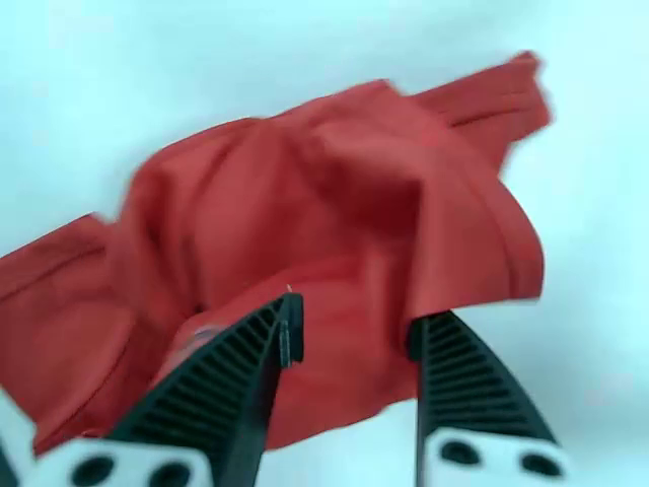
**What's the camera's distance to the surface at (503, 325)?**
The surface at (503, 325) sits about 234 mm away.

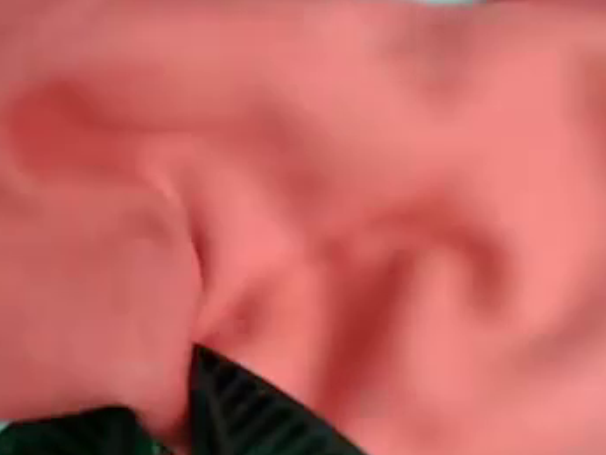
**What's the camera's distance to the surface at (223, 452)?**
The surface at (223, 452) sits about 102 mm away.

